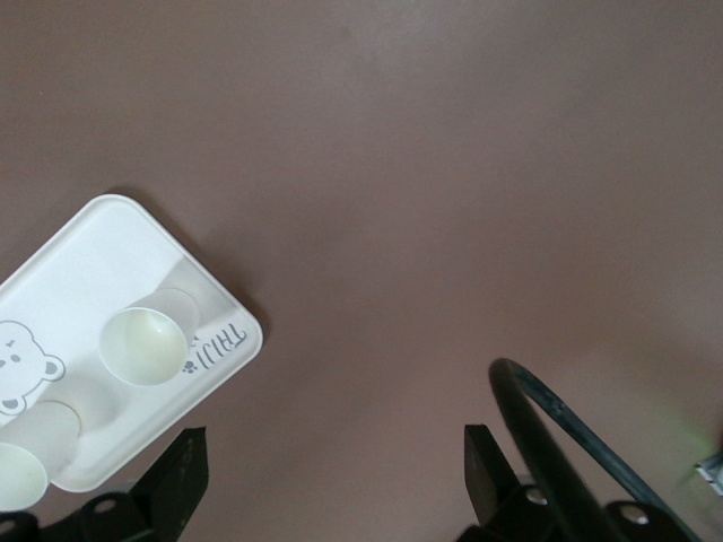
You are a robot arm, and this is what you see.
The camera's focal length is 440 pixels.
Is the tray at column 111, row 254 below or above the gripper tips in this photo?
above
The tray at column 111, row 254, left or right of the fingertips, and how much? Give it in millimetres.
235 left
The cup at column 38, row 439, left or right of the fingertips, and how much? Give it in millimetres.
284 left
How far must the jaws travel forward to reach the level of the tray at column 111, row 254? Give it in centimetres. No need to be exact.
27
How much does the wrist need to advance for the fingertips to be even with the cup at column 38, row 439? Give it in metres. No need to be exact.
0.22
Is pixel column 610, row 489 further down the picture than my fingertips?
yes
